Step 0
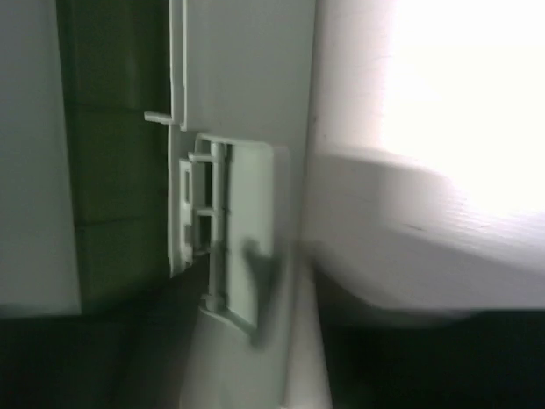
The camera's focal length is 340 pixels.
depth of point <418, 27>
0.179 metres
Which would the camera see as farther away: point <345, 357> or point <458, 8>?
Point <458, 8>
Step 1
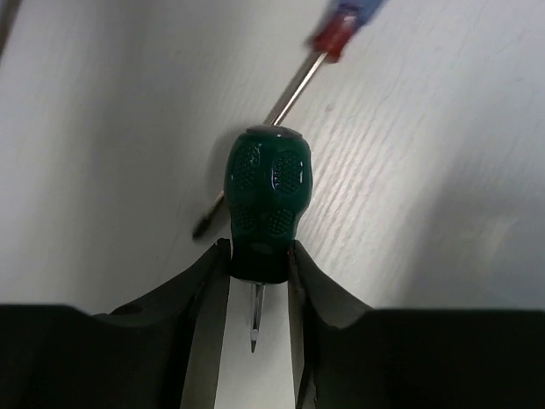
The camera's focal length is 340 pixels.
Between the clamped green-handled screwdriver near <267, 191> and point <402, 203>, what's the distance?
0.076 metres
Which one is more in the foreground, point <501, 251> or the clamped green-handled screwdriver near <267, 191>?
The clamped green-handled screwdriver near <267, 191>
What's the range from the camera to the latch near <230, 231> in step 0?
0.157 metres
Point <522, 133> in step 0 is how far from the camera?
0.154 metres
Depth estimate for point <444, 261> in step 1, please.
0.172 metres
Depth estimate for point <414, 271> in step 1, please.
0.171 metres
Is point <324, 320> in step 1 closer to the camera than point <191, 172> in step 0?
Yes
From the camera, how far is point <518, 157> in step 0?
0.156 metres
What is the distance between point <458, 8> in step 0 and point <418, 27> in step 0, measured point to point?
0.020 metres
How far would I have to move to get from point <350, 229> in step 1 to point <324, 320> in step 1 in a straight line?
0.103 metres
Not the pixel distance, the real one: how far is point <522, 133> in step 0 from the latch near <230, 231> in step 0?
0.140 metres
